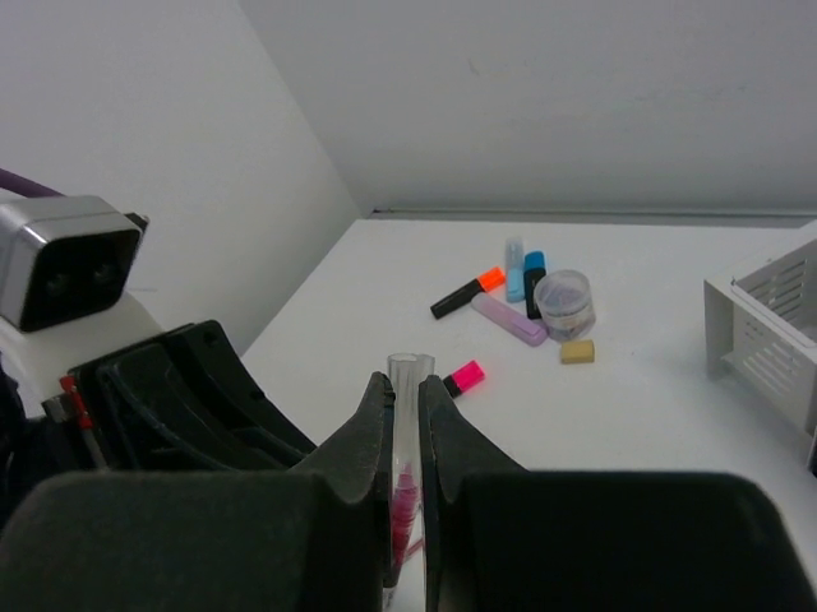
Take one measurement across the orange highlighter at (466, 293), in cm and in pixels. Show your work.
True span ≈ 10.5 cm
Opposite edges: (433, 313), (503, 273)
Span in the image = sqrt((503 - 433)^2 + (313 - 273)^2) = 81 px
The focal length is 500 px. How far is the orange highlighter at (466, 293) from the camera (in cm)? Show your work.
Depth = focal length * true span / span in the image = 500 * 10.5 / 81 = 64.8 cm
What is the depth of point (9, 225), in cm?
15.9
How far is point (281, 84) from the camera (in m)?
0.89
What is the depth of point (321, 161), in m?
0.98
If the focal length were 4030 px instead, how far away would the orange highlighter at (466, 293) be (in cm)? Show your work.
Depth = focal length * true span / span in the image = 4030 * 10.5 / 81 = 522.4 cm
